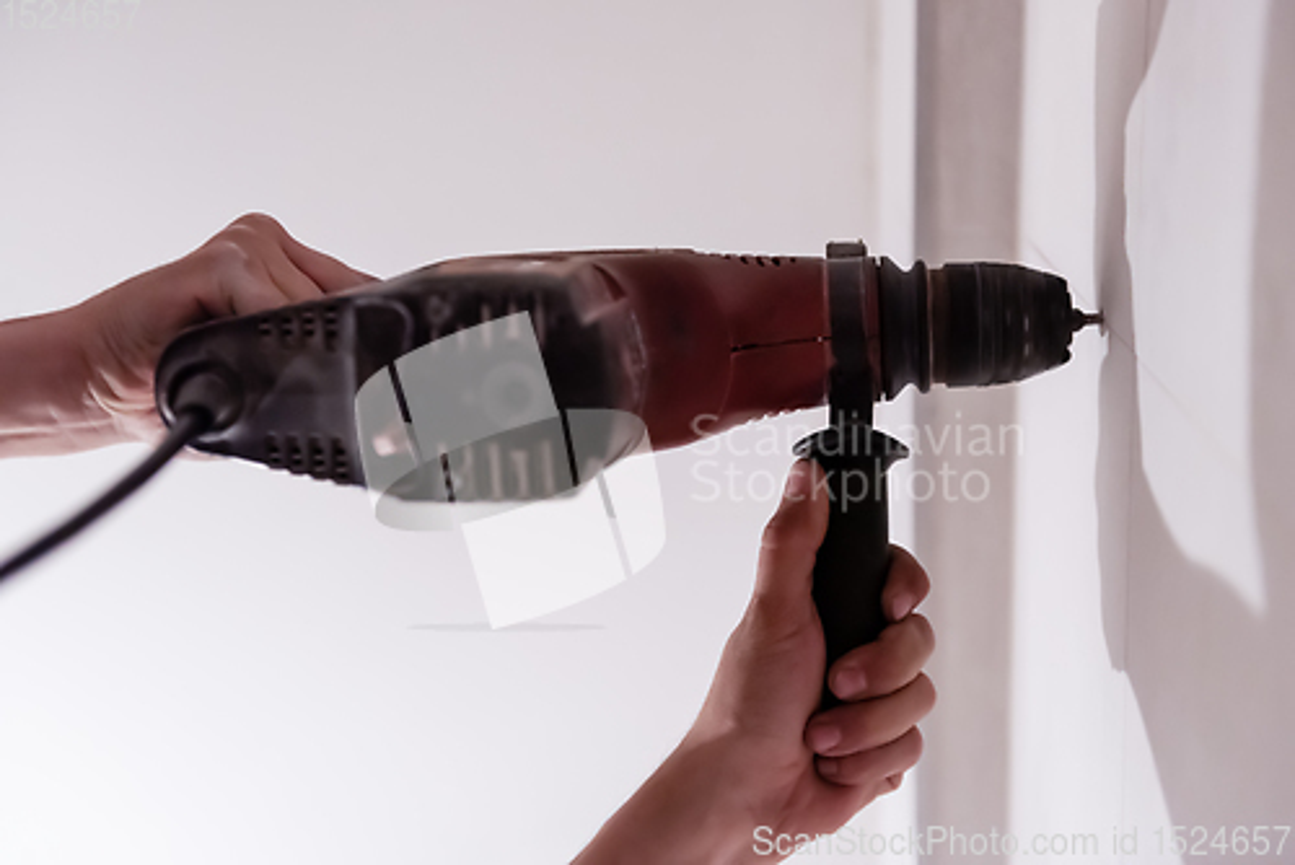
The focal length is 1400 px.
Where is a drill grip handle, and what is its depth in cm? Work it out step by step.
Position in the image: (853, 537)
Opposite edges: (837, 703), (858, 423)
Span in pixels = √((858 - 837)² + (703 - 423)²) = 281 px
Real span ≈ 11.1 cm
Distance from the camera = focal length · real span / span in pixels = 1400 · 11.1 / 281 = 55.3 cm
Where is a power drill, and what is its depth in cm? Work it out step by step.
Position in the image: (615, 369)
Opposite edges: (156, 384), (1065, 361)
Span in pixels = √((1065 - 156)² + (384 - 361)²) = 909 px
Real span ≈ 32.0 cm
Distance from the camera = focal length · real span / span in pixels = 1400 · 32.0 / 909 = 49.3 cm
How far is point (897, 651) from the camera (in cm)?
57.0
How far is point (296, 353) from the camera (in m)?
0.455
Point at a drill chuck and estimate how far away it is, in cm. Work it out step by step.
Position in the image: (969, 325)
Opposite edges: (871, 335), (1091, 317)
Span in pixels = √((1091 - 871)² + (335 - 317)²) = 221 px
Real span ≈ 8.5 cm
Distance from the camera = focal length · real span / span in pixels = 1400 · 8.5 / 221 = 53.8 cm
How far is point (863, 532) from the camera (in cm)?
55.3
